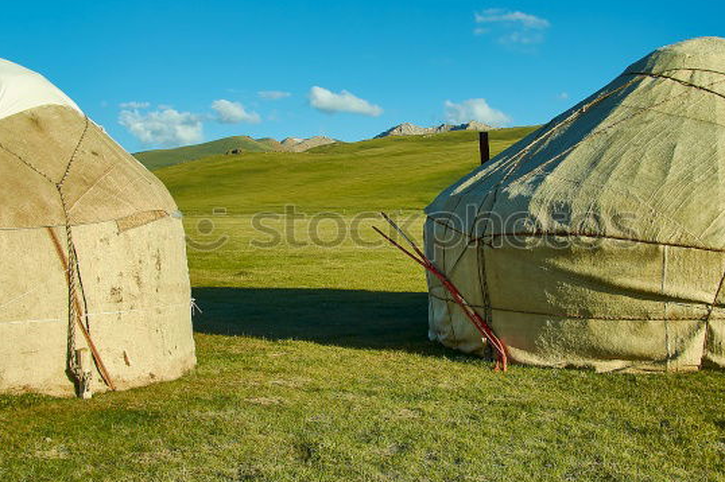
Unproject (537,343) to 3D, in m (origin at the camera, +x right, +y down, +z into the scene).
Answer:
(1.49, 0.88, 7.04)

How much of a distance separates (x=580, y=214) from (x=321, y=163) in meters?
58.0

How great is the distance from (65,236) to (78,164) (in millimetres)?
758

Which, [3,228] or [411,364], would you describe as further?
[411,364]

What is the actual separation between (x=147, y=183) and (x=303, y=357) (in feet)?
6.74

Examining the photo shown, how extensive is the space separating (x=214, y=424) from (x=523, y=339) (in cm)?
289

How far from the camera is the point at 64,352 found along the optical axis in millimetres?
6272

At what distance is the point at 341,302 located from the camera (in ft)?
37.7

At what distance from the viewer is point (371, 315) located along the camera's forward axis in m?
10.2

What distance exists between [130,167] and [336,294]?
569 centimetres

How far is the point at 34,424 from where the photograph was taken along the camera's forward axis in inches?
216

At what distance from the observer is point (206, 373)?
7043 millimetres

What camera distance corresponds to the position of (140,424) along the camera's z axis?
5.51 meters

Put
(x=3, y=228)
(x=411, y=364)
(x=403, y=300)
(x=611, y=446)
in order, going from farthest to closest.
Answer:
(x=403, y=300)
(x=411, y=364)
(x=3, y=228)
(x=611, y=446)

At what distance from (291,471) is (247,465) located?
0.95ft

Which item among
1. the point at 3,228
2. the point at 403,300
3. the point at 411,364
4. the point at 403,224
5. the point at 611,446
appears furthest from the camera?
the point at 403,224

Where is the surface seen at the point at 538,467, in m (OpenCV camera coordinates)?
(0.96, 1.24, 4.51)

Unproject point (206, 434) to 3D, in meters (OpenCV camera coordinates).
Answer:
(-0.96, 1.20, 5.27)

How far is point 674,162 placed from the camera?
6.88 metres

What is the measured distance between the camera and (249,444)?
16.5 feet

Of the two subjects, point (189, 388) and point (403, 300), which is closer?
point (189, 388)

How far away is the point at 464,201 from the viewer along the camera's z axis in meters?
7.87

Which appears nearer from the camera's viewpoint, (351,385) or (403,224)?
(351,385)
